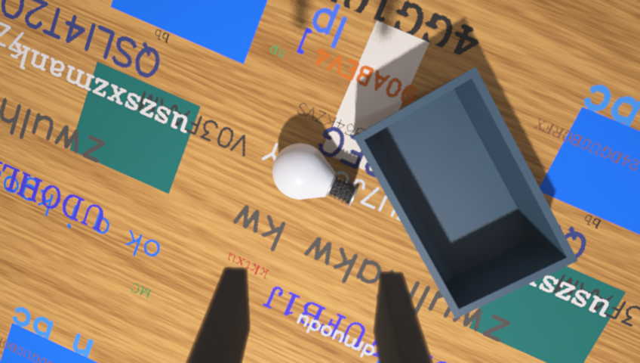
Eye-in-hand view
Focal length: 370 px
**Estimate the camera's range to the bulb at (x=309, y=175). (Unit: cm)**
I'd say 18.5 cm.

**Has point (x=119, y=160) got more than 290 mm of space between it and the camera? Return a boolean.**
false

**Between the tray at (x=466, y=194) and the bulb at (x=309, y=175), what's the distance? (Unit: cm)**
The distance is about 8.7 cm.

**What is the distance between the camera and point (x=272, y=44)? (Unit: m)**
Around 0.206 m.

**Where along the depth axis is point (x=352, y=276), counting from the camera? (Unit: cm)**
Close to 21.8 cm.

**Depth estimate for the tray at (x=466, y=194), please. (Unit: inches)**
The camera is 8.0 in from the tray at (x=466, y=194).

